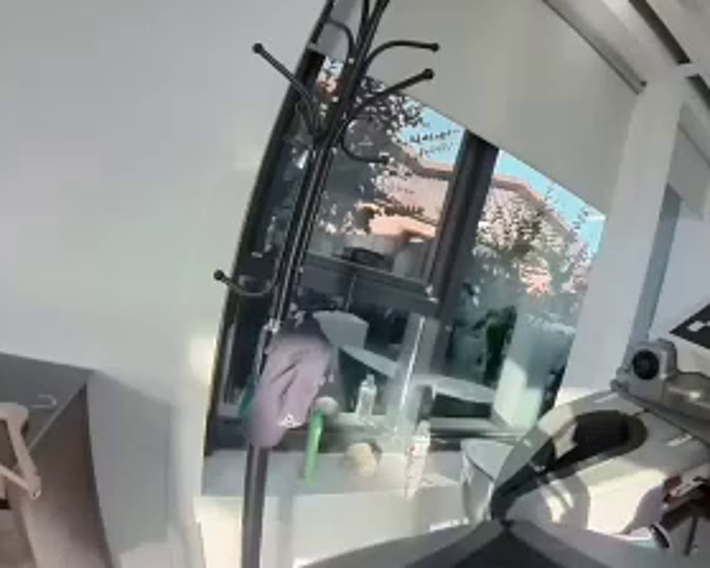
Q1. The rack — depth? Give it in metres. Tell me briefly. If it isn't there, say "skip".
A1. The rack sits about 0.77 metres away.

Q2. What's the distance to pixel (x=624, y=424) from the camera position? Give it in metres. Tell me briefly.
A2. 0.15 metres from the camera.

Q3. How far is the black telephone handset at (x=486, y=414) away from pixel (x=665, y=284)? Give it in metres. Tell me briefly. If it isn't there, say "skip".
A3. skip

